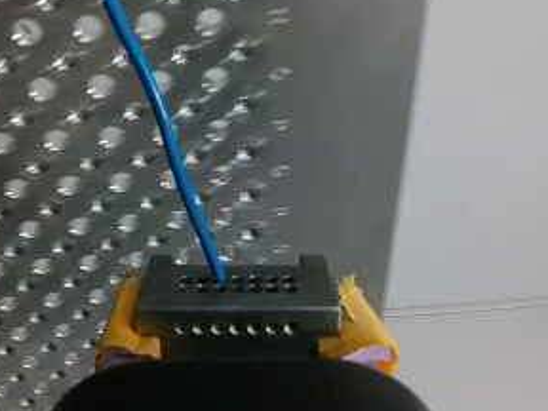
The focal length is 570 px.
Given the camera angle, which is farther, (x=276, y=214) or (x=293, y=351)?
(x=276, y=214)

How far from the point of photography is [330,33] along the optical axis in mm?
199

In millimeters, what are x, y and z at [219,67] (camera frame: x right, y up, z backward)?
(-19, 48, -200)

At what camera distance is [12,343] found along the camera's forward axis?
26.2 cm

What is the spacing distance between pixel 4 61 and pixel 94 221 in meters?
0.070

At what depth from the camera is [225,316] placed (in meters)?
0.114

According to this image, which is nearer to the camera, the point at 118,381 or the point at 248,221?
the point at 118,381

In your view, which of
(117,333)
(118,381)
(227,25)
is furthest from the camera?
(227,25)

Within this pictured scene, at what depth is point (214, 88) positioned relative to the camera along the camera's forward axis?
0.669 feet

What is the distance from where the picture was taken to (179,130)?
0.693ft

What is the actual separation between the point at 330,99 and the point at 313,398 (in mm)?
150

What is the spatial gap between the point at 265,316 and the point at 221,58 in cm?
11.2

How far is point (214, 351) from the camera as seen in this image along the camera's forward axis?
0.119 meters

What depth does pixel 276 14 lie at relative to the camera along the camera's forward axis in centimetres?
19.2

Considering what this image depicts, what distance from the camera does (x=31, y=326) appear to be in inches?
10.13

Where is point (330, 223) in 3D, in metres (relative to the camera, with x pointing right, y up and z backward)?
(0.024, -0.008, -0.245)
